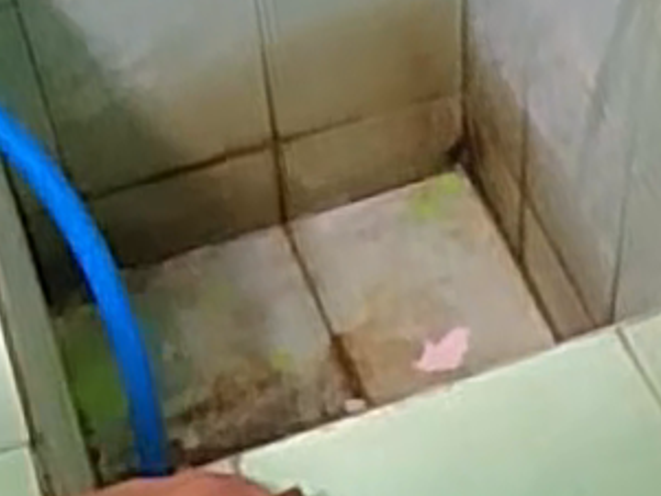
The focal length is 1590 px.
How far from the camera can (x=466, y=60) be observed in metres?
1.611

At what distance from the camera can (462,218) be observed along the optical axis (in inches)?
68.18

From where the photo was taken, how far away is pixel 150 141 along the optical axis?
164.0 cm

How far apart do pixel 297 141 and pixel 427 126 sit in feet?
0.453

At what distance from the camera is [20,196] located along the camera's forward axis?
1.705m

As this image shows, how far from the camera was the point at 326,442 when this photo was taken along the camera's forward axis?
77.1cm

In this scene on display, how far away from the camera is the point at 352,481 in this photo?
29.83 inches

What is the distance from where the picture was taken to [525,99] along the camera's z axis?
4.842ft

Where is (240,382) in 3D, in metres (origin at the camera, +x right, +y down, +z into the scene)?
(-0.095, 0.144, 1.695)

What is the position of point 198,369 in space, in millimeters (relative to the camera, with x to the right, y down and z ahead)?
(-139, 130, 1702)

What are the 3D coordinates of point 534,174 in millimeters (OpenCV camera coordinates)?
(201, -72, 1549)

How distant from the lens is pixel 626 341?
0.798 metres

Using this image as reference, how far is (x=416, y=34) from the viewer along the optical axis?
1614 millimetres
